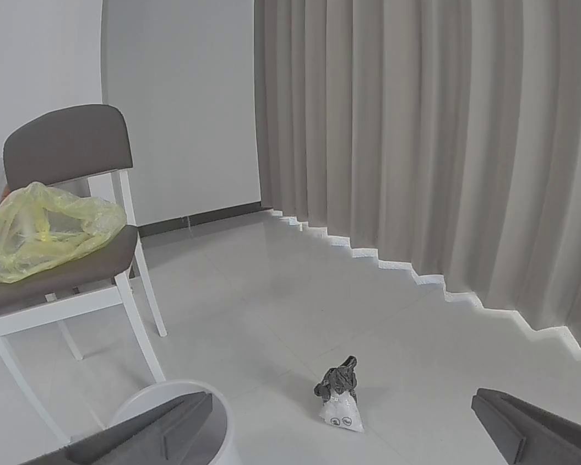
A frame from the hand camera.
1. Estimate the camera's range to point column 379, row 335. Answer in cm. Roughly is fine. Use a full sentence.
Point column 379, row 335 has a depth from the camera of 92 cm.
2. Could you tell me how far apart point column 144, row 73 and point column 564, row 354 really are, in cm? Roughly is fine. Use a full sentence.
As the crow flies, point column 144, row 73 to point column 564, row 354 is 286 cm.
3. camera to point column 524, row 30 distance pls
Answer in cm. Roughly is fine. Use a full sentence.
From the lens, point column 524, row 30 is about 61 cm away.
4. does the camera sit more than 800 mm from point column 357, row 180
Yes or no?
yes
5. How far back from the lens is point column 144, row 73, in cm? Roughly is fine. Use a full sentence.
Looking through the camera, point column 144, row 73 is about 189 cm away.
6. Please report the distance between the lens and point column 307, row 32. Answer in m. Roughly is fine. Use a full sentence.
The z-distance from the camera to point column 307, row 32 is 1.59 m.
